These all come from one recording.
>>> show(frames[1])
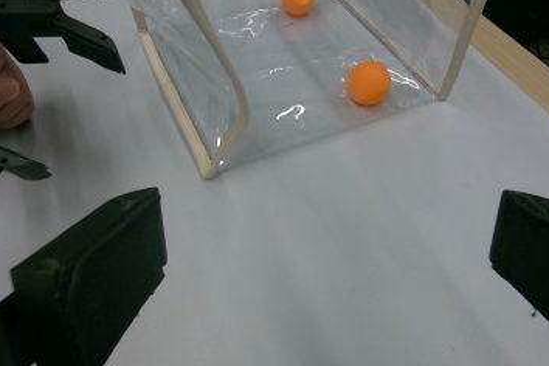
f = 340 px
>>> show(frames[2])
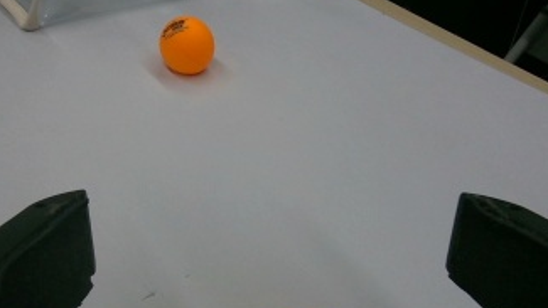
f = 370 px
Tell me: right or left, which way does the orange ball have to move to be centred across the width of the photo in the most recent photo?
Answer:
right
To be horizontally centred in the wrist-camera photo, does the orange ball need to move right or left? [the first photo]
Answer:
left
